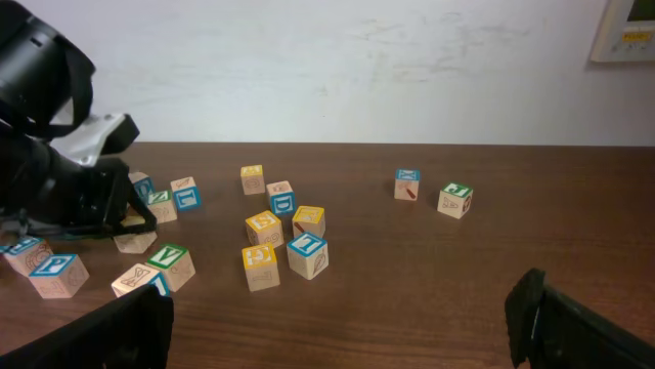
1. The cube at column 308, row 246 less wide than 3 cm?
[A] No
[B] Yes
A
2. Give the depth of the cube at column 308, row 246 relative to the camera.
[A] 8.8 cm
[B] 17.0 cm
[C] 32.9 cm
C
